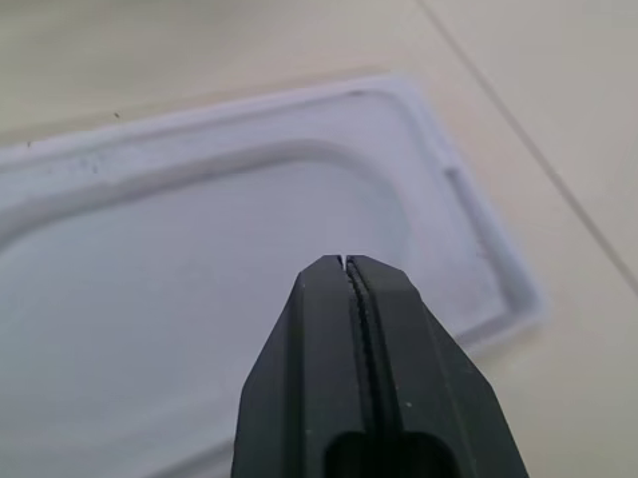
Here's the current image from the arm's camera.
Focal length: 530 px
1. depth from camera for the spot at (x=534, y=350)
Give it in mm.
178 mm
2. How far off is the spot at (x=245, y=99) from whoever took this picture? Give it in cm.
19.2 cm
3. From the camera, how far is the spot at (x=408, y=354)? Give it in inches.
2.6 in
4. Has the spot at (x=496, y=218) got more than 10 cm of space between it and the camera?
yes
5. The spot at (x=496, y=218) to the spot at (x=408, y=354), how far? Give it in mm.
148 mm
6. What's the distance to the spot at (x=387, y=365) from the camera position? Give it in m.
0.064 m
